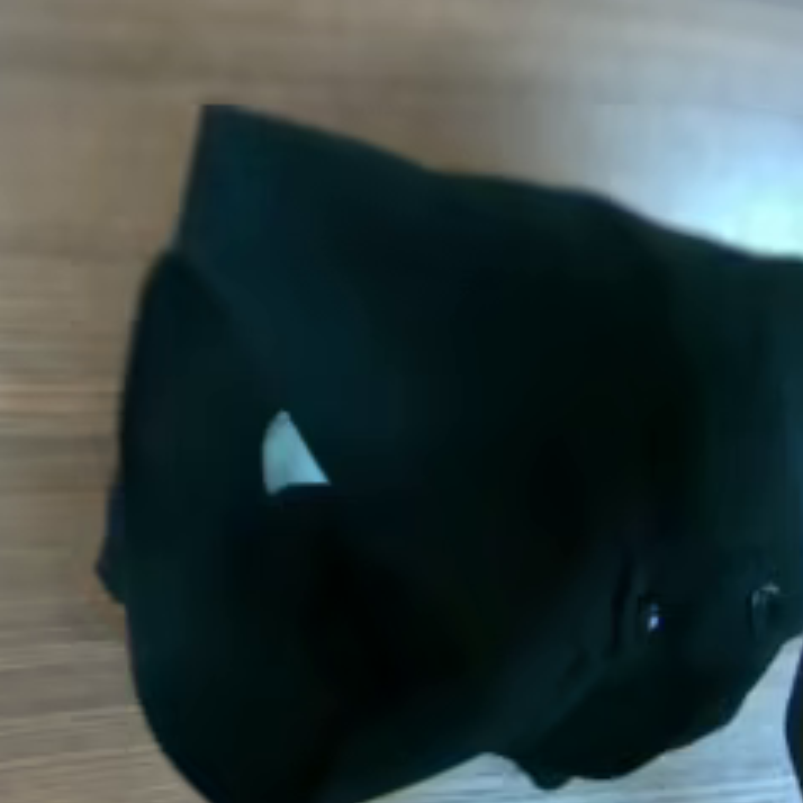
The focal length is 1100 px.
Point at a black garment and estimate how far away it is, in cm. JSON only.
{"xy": [551, 376], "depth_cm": 28.7}
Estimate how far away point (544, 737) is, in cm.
29.9
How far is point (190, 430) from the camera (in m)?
0.300
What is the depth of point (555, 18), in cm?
35.2
